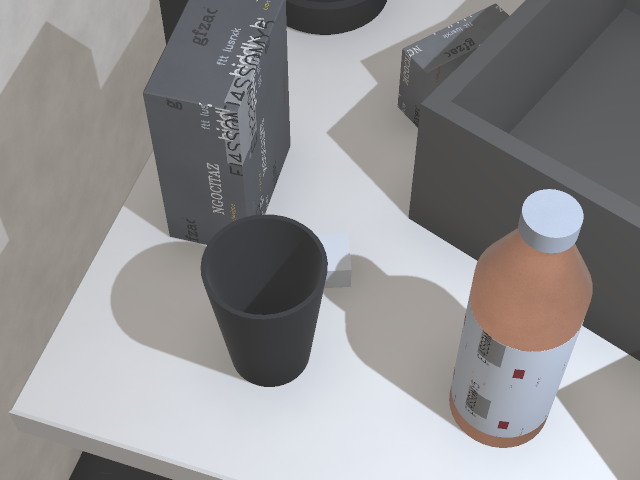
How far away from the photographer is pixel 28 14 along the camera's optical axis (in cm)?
95.6

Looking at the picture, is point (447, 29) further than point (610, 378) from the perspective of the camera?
Yes

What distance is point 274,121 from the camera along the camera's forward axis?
0.75 metres

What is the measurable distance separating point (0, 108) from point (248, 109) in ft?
1.19

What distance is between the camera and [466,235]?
29.68 inches

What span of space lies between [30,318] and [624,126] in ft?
2.05

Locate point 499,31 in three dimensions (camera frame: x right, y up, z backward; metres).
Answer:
(0.119, 0.138, -0.728)

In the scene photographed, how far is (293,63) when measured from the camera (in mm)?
878

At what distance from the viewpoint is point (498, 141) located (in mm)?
672

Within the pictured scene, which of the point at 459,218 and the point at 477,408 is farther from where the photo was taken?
the point at 459,218

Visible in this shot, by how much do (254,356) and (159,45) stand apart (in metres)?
0.69

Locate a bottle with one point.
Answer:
(521, 324)

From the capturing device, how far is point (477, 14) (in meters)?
0.82

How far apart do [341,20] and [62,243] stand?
43.4cm

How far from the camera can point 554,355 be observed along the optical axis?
59.5 centimetres

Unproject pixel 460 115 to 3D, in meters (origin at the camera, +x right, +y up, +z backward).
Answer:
(0.088, 0.078, -0.684)

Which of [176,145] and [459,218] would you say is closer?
[176,145]

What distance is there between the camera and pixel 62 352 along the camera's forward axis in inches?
28.47
